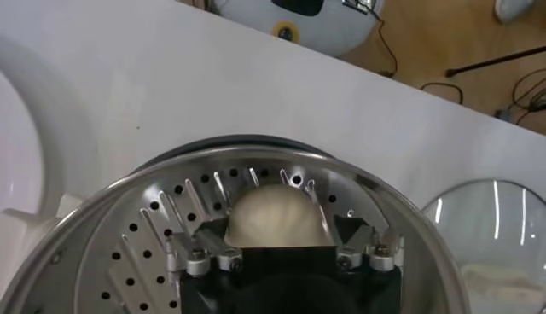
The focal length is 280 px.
Comparing how far point column 136, row 301 and point column 90, row 188 are from the camera, the farther is point column 90, row 188.
Point column 119, row 109 has a depth from the camera of thirty-five centimetres.
Seen from the camera, of point column 348, row 140 and point column 527, row 261 the further one is point column 527, row 261.
A string stretched from point column 90, row 188 to point column 136, row 301 would measure nineteen centimetres.
Seen from the camera, point column 16, row 83 lies at a depth of thirty-three centimetres.
